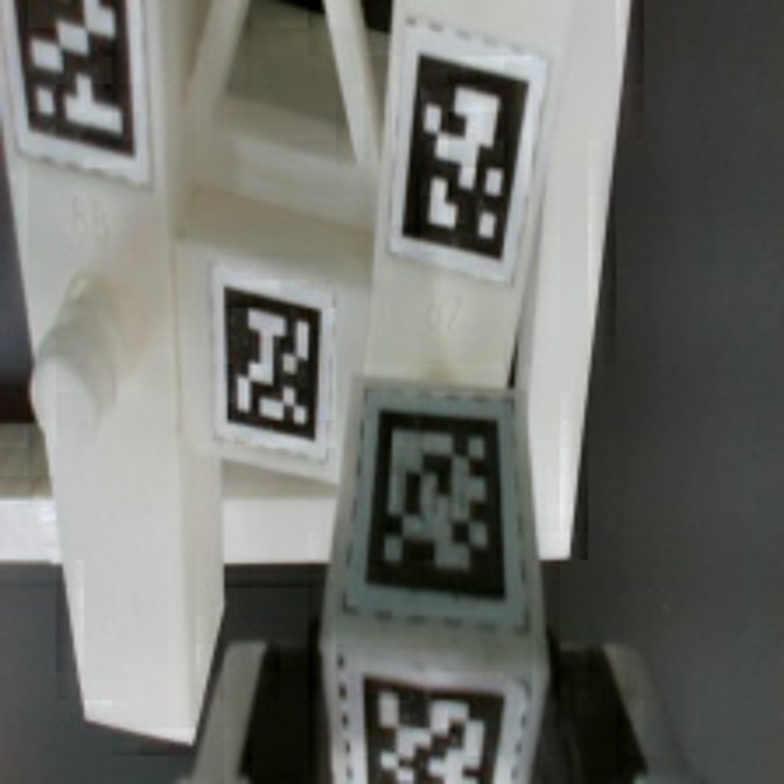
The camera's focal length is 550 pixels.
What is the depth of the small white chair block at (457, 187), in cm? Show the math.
True size ≈ 2.9 cm
Opposite edges: (383, 180), (540, 195)
Size in pixels = √((540 − 383)² + (195 − 180)²) = 158 px
Depth = focal length × true size ÷ size in pixels = 550 × 2.9 ÷ 158 = 10.1 cm
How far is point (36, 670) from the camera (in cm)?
30.9
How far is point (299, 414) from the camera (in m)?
0.123
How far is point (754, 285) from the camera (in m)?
0.213
